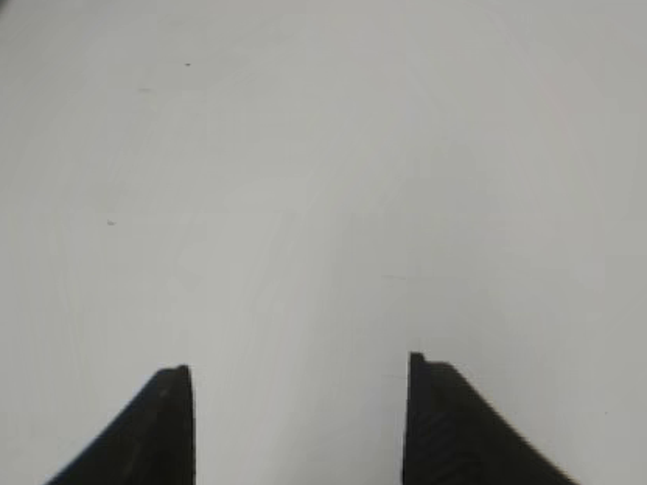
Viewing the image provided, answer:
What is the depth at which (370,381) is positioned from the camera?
0.37 metres

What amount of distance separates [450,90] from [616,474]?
24.6 centimetres

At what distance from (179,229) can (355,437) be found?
149 millimetres

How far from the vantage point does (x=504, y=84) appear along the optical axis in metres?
0.49

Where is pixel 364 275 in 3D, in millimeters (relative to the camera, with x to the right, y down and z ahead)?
(22, 18, 402)

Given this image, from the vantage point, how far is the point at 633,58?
502mm

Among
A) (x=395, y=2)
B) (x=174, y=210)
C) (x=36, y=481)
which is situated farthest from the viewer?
(x=395, y=2)

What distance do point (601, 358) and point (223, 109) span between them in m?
0.26

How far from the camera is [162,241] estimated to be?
409mm

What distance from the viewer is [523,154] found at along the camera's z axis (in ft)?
1.49

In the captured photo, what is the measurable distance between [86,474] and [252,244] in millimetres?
327

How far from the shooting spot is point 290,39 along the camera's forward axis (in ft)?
1.65

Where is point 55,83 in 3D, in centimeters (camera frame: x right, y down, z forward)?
(-16.6, -9.8, 47.2)

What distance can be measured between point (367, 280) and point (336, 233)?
3.3 cm

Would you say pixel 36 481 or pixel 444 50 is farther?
pixel 444 50

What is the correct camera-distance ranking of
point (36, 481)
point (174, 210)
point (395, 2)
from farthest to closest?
point (395, 2) → point (174, 210) → point (36, 481)

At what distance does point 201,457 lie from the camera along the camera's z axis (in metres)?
0.34

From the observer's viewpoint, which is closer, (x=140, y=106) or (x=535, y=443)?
(x=535, y=443)

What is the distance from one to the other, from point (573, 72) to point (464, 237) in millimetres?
154

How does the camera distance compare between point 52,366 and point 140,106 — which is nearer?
point 52,366

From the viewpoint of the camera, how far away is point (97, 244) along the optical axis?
1.334 feet

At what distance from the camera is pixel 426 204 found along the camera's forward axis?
430 millimetres

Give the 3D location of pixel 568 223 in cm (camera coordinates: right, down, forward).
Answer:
(13.5, -1.1, 42.6)
